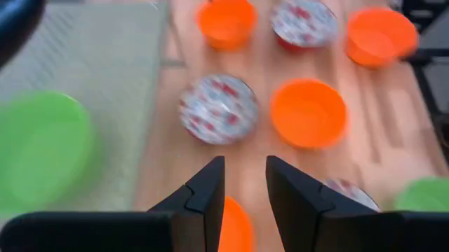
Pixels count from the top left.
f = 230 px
Q: What's the z-distance of the plain green bowl at pixel x=47, y=141 from the camera? Round it. Don't use digits.
A: twenty-five centimetres
Q: Ignore everything else; how wide is the plain orange mini bowl at pixel x=307, y=107? Round it. Don't use digits.
A: twelve centimetres
